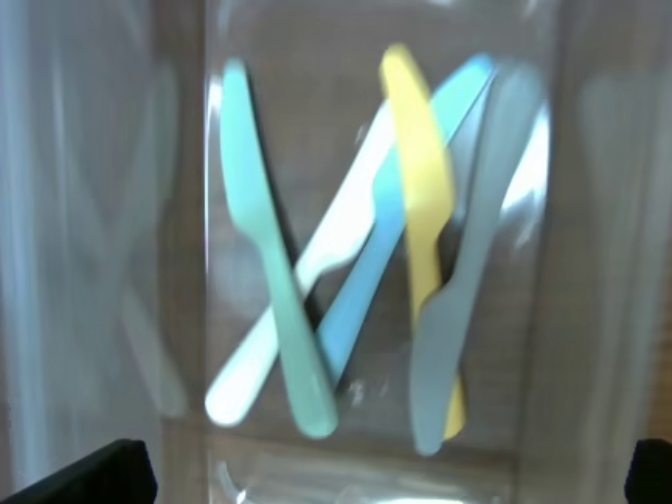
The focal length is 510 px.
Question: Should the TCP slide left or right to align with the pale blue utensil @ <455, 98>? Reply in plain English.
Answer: That's right.

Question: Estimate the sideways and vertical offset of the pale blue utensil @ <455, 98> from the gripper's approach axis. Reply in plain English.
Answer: In the gripper's frame, pointing the fingers straight at the pale blue utensil @ <455, 98> calls for a shift of 1.2 inches to the right and 2.0 inches up.

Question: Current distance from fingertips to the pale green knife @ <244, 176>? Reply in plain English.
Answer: The pale green knife @ <244, 176> is 6.9 inches away.

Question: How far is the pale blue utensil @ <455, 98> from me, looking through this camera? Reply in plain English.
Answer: The pale blue utensil @ <455, 98> sits about 8.6 inches away.

